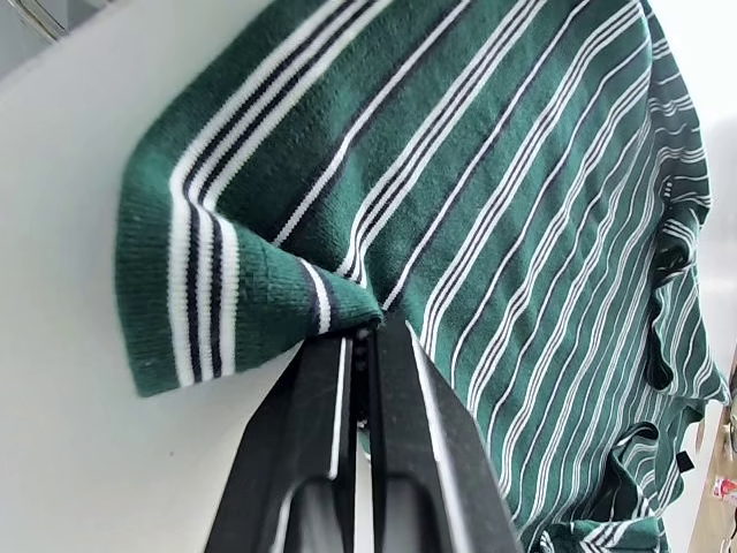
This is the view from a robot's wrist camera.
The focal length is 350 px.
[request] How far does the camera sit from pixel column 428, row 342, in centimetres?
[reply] 11.5 cm
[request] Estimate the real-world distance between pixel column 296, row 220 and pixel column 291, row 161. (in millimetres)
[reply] 13 mm
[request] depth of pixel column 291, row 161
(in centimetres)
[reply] 7.8 cm
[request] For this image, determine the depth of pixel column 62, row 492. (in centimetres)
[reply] 7.2 cm
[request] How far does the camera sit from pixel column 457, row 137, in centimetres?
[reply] 10.9 cm
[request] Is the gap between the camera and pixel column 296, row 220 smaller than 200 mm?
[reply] yes
